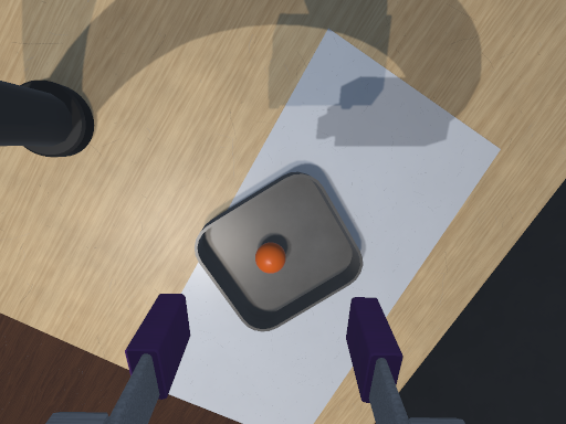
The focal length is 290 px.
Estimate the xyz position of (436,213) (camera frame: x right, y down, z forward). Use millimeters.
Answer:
(230, 2, 440)

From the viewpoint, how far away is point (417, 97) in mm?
403

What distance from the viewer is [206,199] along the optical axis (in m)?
0.41

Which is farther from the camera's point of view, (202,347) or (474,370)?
(474,370)

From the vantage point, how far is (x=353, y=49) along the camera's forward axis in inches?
15.08

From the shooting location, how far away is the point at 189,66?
1.224 ft

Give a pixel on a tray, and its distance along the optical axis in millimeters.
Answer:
(302, 241), 428 millimeters

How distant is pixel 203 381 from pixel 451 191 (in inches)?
19.01

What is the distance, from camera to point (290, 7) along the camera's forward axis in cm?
36.9

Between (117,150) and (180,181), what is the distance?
0.09 meters

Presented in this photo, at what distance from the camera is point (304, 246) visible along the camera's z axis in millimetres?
430

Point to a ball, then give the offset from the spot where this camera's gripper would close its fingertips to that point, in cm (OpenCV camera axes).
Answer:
[270,257], offset (-1.1, 1.6, 26.3)

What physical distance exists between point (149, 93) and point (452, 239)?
48.2cm

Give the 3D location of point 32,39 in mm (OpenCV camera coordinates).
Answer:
(-302, -208, 353)

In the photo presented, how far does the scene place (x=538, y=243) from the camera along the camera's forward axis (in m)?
0.63

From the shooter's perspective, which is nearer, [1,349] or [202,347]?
[202,347]

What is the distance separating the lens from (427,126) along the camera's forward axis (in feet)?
1.35

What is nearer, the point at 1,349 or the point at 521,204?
the point at 521,204

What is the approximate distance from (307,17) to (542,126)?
37.3 centimetres
